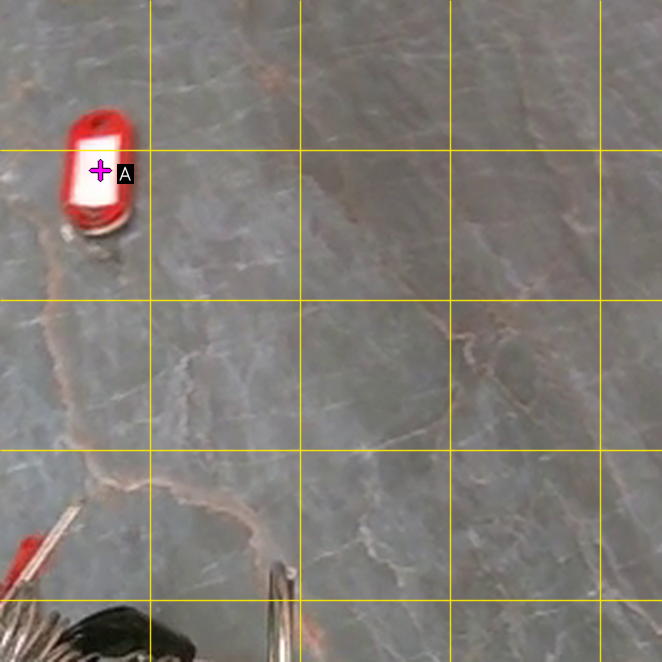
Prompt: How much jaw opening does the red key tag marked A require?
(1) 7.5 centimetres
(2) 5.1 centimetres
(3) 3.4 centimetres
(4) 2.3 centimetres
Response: (4) 2.3 centimetres

